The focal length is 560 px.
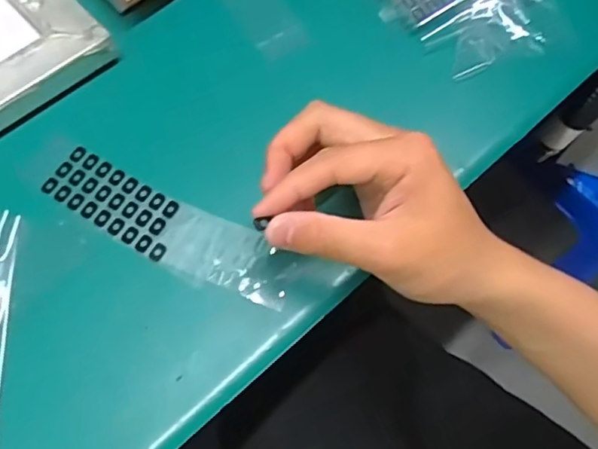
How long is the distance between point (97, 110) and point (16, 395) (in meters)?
0.185

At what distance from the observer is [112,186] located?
0.358m

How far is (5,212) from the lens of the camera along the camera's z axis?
1.131ft

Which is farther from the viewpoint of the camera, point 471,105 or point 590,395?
point 471,105

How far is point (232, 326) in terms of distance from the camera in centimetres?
32.6

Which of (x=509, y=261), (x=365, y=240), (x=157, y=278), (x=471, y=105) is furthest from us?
(x=471, y=105)

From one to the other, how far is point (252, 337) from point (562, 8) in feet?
1.069

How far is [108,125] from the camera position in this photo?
1.235 ft

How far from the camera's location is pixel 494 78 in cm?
39.0

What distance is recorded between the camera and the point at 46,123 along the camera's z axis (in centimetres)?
37.2

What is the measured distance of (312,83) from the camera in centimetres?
39.1

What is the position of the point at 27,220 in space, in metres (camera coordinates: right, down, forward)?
(-0.166, -0.003, 0.346)

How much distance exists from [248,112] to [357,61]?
0.084 m

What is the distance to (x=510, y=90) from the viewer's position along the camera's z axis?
39.0cm

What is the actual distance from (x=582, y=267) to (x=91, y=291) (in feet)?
2.246

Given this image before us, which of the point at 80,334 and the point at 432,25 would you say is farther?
the point at 432,25

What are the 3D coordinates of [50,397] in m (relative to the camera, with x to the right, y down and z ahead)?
(-0.135, 0.094, 0.307)

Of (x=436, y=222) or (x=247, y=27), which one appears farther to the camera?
(x=247, y=27)

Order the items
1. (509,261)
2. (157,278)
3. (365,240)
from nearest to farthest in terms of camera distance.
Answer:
1. (365,240)
2. (509,261)
3. (157,278)

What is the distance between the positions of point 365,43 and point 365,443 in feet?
0.941

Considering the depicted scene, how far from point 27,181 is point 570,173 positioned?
64.9 cm

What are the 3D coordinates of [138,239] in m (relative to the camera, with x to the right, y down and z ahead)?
(-0.097, 0.009, 0.342)

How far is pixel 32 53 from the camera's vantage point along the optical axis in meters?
0.368
